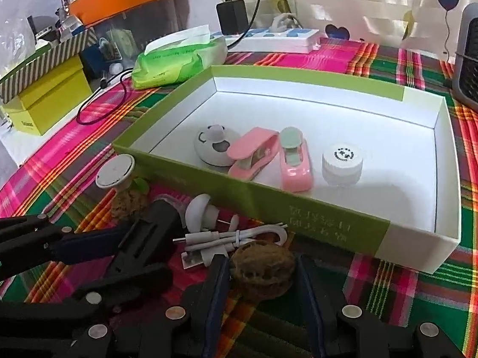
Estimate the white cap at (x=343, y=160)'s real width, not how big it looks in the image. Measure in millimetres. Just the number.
26
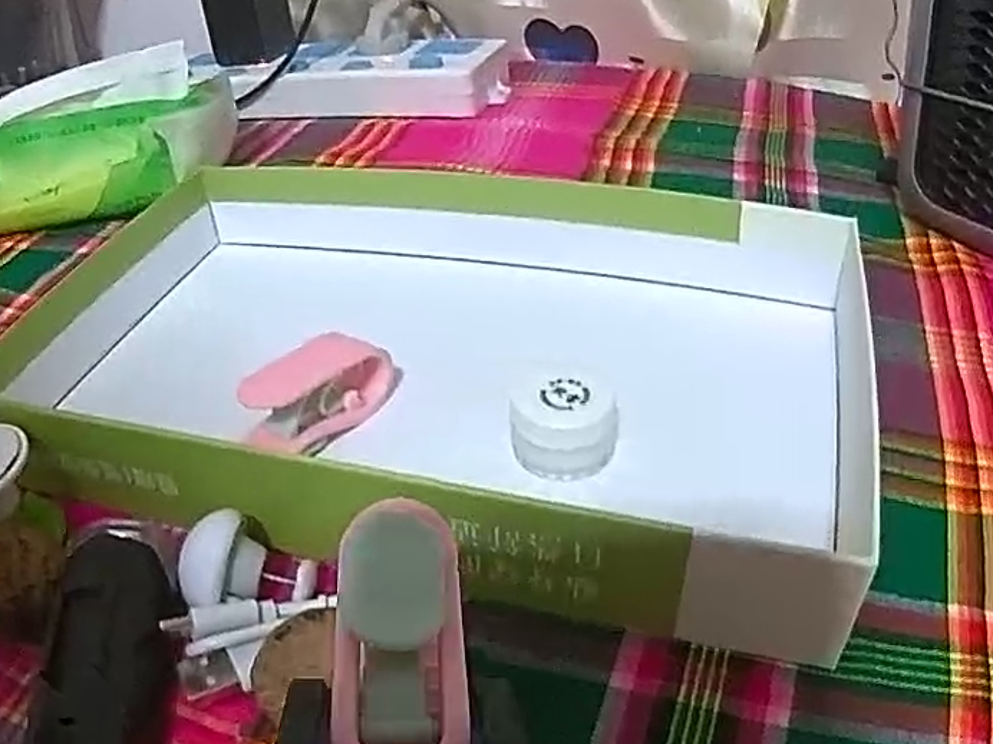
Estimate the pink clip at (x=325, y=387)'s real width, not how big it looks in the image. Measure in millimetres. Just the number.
27
